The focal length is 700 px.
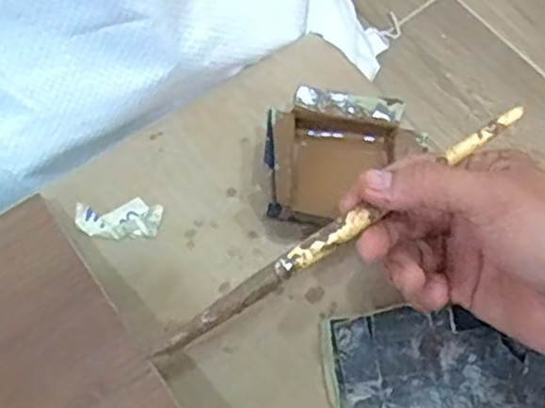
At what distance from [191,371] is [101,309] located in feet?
0.216

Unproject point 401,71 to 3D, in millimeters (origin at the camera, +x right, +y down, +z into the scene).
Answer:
(151, -155, 831)

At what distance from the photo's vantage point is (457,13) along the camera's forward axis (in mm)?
875

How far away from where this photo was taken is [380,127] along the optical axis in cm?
41.0

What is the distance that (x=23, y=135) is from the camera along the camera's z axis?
15.40 inches

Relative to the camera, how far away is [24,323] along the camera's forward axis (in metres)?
0.329

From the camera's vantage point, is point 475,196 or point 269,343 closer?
point 475,196

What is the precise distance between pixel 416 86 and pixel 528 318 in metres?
0.536

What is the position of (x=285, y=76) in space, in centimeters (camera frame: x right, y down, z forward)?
(0.8, -7.9, 43.9)

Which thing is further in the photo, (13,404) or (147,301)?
(147,301)

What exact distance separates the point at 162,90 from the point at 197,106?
0.107ft

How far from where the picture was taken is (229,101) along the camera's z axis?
432 mm

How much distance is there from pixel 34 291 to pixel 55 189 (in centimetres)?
8.6

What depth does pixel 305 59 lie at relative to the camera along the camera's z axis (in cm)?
44.6

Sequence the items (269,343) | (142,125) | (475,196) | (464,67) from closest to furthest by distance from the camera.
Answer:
(475,196) < (269,343) < (142,125) < (464,67)

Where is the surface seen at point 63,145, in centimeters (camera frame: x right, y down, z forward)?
(-12.1, -3.4, 40.3)

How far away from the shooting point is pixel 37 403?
308 millimetres

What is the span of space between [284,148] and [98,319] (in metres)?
0.137

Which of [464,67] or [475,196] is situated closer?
[475,196]

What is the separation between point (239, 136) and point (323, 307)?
114 mm

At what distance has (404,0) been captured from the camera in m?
0.875

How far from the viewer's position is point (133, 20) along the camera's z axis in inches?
13.86

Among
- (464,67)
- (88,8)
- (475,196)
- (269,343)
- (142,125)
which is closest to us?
(475,196)
